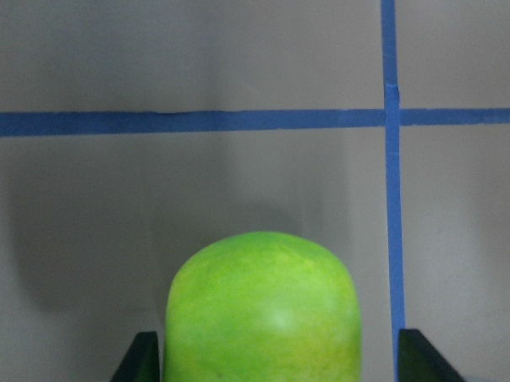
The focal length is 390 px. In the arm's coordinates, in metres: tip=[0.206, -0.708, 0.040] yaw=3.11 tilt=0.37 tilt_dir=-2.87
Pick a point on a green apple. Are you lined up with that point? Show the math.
Green apple: pixel (264, 317)
Going straight down, the gripper lands at: (275, 338)
Gap right in the image ≈ -0.012 m
Gap up in the image ≈ 0.016 m
Image right, in the arm's axes = (cos(yaw), sin(yaw)) = (cos(3.11), sin(3.11)) = (-1.000, 0.032)
Image up, in the arm's axes = (-sin(yaw), cos(yaw)) = (-0.032, -1.000)
Move = gap right * image right + gap up * image up = -0.012 * (-1.000, 0.032) + 0.016 * (-0.032, -1.000) = (0.011, -0.016) m
New position = tip + move = (0.206, -0.708) + (0.011, -0.016) = (0.217, -0.724) m
Length of the move = sqrt(0.011^2 + (-0.016)^2) = 0.019 m
Lined up (within 0.02 m)? 0.019 < 0.02, so yes
